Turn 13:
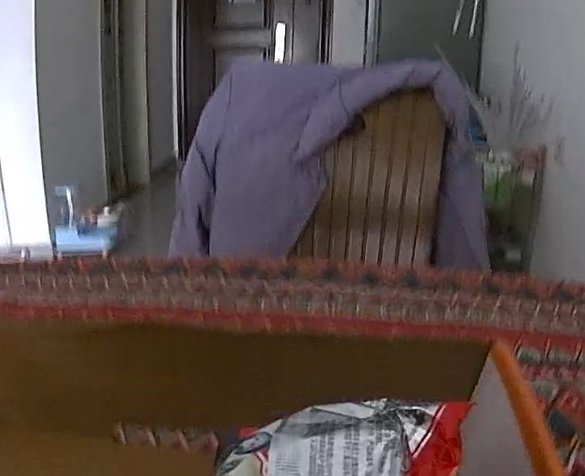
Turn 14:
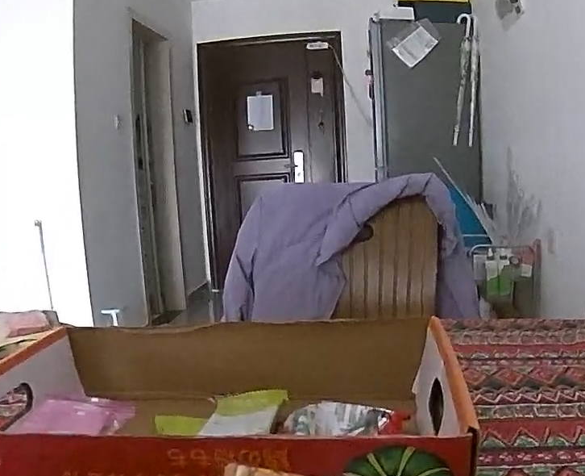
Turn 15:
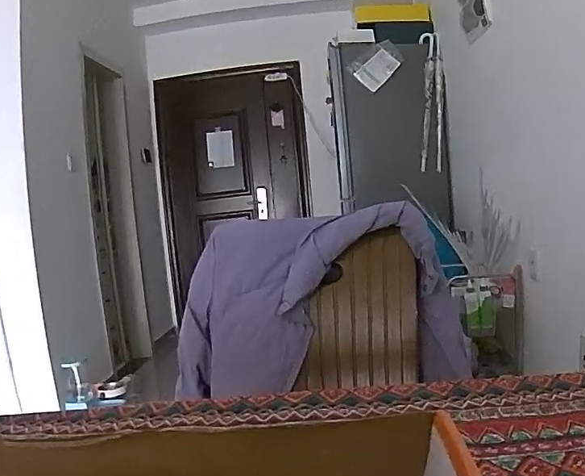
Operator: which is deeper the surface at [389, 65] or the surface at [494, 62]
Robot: the surface at [389, 65]
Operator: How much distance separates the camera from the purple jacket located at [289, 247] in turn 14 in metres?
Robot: 1.32 m
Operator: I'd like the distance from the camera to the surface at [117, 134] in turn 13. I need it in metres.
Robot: 3.59 m
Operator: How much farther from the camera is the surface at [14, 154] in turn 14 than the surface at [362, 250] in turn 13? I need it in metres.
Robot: 1.74 m
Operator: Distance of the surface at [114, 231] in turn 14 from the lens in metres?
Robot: 3.26 m
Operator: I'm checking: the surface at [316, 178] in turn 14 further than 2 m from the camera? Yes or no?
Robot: yes
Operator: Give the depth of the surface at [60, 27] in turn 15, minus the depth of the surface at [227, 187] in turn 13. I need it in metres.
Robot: 1.98 m
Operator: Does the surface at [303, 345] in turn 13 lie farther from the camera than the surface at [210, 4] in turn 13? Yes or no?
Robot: no
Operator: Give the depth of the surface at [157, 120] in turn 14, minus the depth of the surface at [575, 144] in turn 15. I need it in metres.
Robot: 2.77 m
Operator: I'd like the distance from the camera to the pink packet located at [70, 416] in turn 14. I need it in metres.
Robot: 0.35 m
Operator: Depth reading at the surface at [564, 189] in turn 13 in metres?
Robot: 1.64 m
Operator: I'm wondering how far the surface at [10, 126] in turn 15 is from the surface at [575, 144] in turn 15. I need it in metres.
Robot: 2.38 m
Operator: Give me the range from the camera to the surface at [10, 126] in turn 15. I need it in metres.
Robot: 2.61 m
